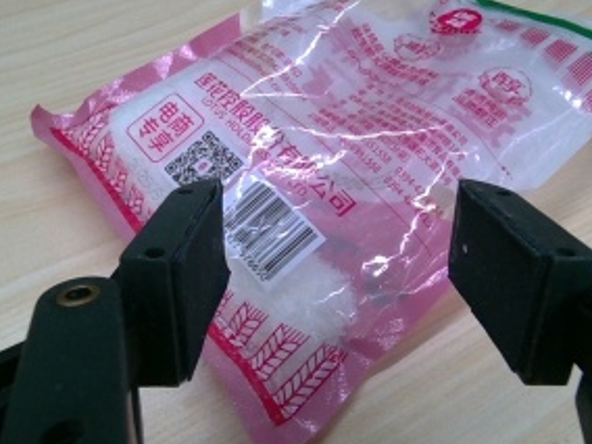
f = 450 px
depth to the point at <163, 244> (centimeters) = 7.7
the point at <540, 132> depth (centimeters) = 15.9
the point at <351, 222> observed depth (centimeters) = 14.4
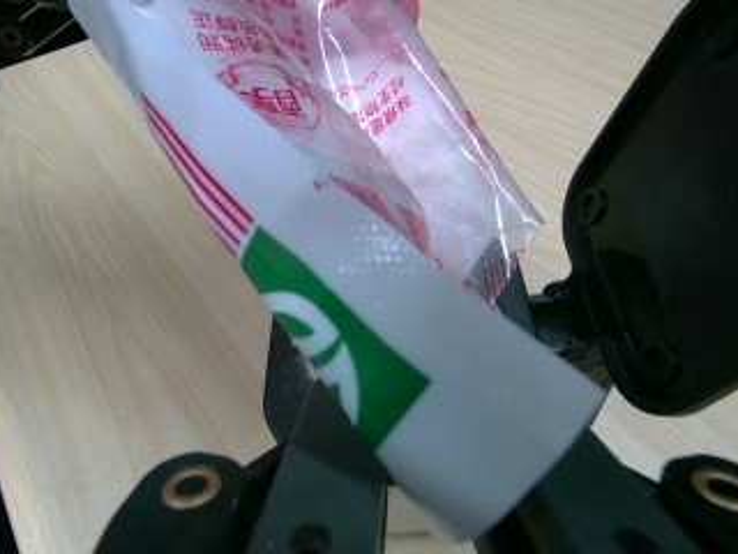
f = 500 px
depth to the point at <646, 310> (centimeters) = 11.5
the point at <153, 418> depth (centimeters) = 21.3
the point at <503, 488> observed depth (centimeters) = 6.1
